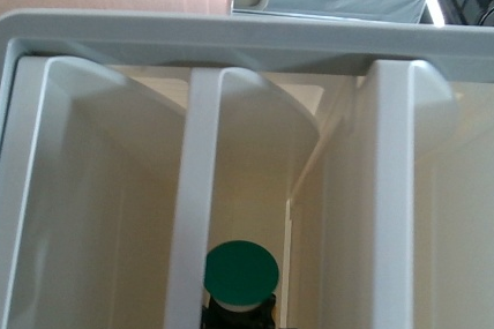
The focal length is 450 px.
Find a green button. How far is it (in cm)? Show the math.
Location: (241, 270)
Edges: (241, 240), (241, 305)
Apparent span = 305 - 240 = 65 px
Real span ≈ 3.1 cm
Depth = focal length × real span / apparent span = 450 × 3.1 / 65 = 21.5 cm
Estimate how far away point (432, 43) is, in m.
0.16
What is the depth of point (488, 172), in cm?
19.0
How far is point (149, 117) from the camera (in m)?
0.23
